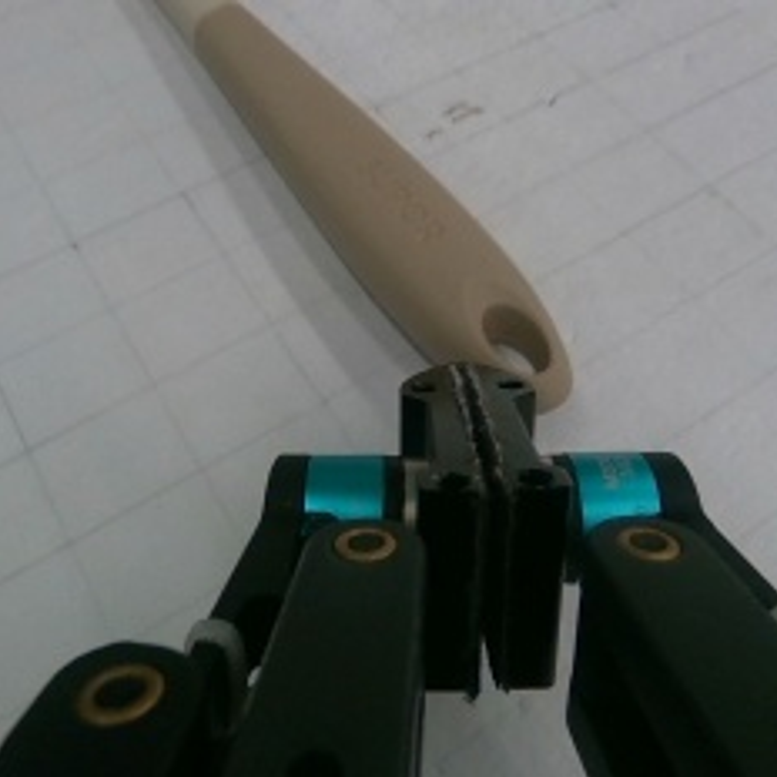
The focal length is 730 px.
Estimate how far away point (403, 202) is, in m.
0.12
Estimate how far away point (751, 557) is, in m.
0.12
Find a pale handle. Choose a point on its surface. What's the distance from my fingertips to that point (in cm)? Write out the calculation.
Where the fingertips would meet: at (442, 443), depth ≈ 11.2 cm
Pale handle: at (427, 259), depth ≈ 11.4 cm
Ahead = object depth - fingertip depth = 11.4 - 11.2 = 0.2 cm
Right of the fingertips ≈ -0.2 cm
Down from the fingertips ≈ -2.9 cm
Straight-line distance = sqrt(ahead^2 + right^2 + down^2) = sqrt(0.2^2 + (-0.2)^2 + (-2.9)^2) = 2.9 cm
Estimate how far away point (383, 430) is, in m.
0.13
